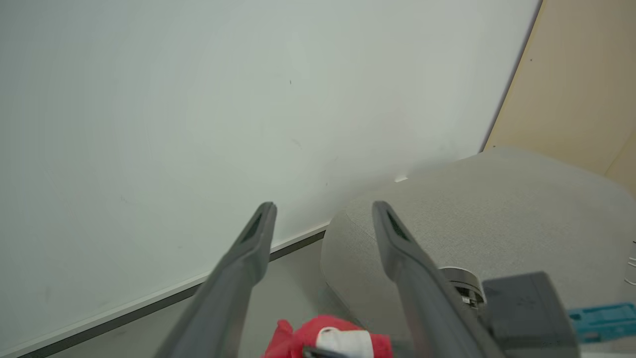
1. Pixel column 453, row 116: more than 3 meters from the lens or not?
no
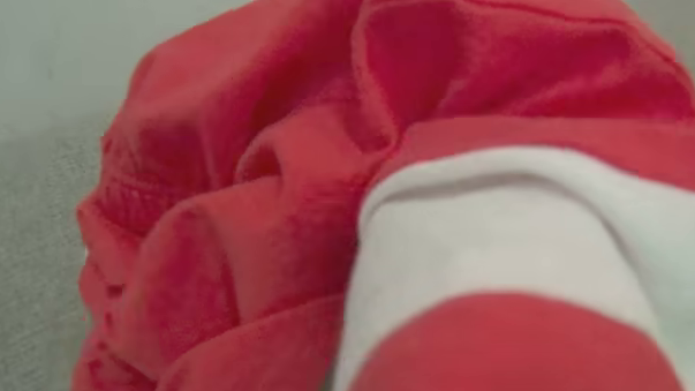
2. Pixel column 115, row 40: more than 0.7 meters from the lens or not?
no
